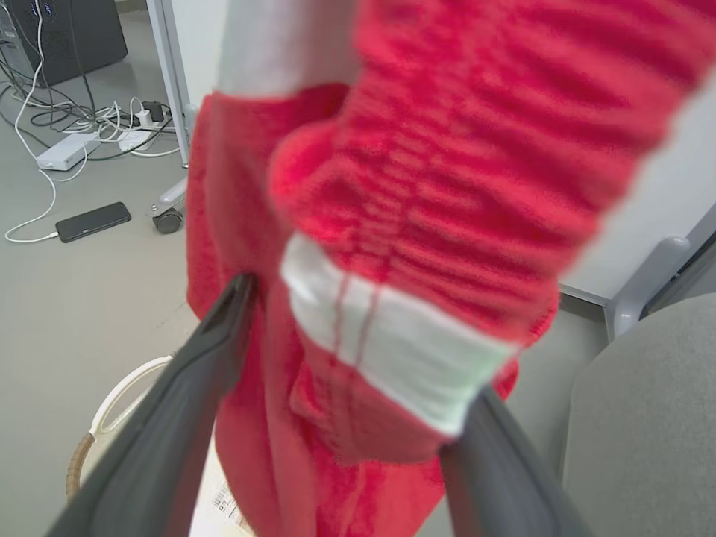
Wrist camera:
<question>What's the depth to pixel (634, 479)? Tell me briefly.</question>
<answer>About 31.0 centimeters from the camera.</answer>
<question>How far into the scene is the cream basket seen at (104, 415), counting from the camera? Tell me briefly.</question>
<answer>Roughly 37.0 centimeters.</answer>
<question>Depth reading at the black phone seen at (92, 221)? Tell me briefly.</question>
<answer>82.1 centimeters from the camera.</answer>
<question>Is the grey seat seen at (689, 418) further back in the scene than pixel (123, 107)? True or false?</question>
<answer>False</answer>
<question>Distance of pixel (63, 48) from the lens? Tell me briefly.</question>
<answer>Estimated at 132.8 centimeters.</answer>
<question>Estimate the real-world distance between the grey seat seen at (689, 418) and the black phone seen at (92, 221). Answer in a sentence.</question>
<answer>I get 107.0 centimeters.</answer>
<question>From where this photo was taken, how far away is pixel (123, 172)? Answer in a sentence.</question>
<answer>Pixel (123, 172) sits about 99.2 centimeters away.</answer>
